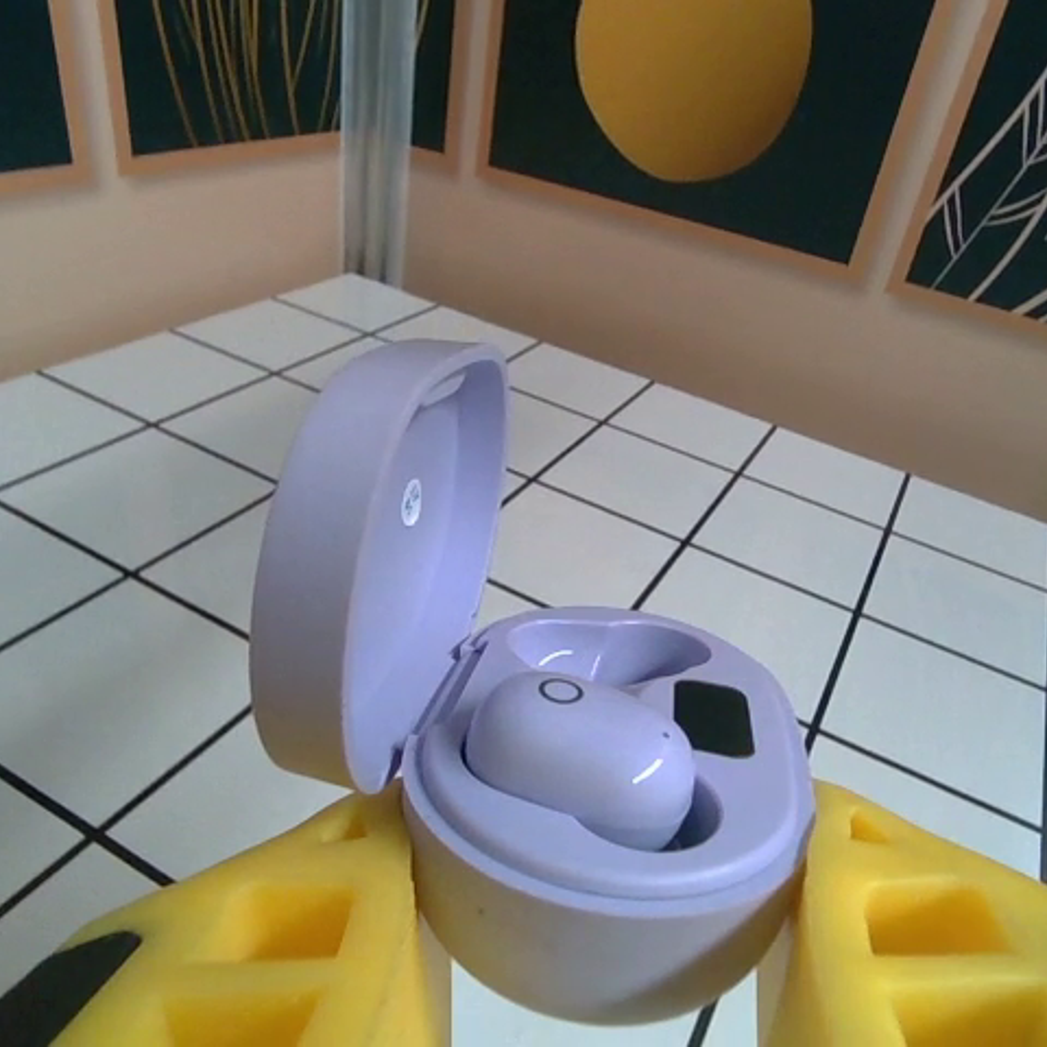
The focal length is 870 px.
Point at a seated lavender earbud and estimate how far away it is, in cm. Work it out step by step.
Position in the image: (568, 742)
Endpoints: (483, 705), (689, 799)
Apparent size = sqrt((689 - 483)^2 + (799 - 705)^2) = 226 px
Actual size ≈ 2.0 cm
Depth = focal length * actual size / apparent size = 870 * 2.0 / 226 = 7.7 cm
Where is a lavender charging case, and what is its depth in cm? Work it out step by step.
Position in the image: (587, 928)
Endpoints: (293, 445), (740, 975)
Apparent size = sqrt((740 - 293)^2 + (975 - 445)^2) = 693 px
Actual size ≈ 5.7 cm
Depth = focal length * actual size / apparent size = 870 * 5.7 / 693 = 7.2 cm
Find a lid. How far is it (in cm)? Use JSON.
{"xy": [374, 642], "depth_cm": 8.7}
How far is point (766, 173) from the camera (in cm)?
63.2
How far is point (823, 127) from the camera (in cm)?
60.3
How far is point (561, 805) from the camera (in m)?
0.073
